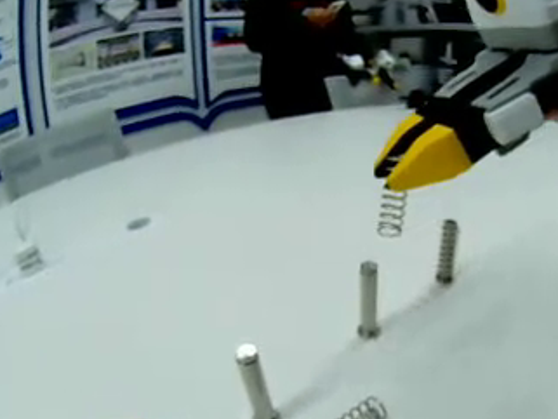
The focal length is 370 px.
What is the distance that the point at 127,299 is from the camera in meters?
0.33

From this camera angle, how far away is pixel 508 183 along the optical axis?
1.724 feet

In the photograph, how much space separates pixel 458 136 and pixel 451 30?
2.42 metres

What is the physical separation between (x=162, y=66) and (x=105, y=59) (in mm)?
370

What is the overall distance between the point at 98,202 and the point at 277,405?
578 mm

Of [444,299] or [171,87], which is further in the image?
[171,87]

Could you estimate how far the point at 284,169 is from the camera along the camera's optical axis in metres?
0.68

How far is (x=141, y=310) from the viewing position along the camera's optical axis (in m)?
0.32

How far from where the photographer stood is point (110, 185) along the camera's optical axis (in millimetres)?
754

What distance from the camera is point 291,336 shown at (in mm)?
262

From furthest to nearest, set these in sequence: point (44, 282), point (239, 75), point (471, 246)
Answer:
point (239, 75) → point (44, 282) → point (471, 246)

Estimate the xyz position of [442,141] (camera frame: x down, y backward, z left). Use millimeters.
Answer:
(-38, -181, -85)

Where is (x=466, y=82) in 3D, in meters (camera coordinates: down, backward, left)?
(-0.088, -0.211, -0.119)

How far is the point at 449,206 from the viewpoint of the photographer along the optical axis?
45.5cm

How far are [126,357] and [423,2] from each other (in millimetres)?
2613

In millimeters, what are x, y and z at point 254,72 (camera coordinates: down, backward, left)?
(-945, -2431, 198)

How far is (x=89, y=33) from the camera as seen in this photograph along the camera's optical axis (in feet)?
5.68

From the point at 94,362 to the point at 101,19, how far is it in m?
2.12

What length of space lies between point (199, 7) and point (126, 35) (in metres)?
0.49

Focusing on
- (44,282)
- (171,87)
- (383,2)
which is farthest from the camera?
(383,2)

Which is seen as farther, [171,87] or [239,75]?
[239,75]

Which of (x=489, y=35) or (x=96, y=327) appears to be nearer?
(x=489, y=35)

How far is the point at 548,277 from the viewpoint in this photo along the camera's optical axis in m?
0.28
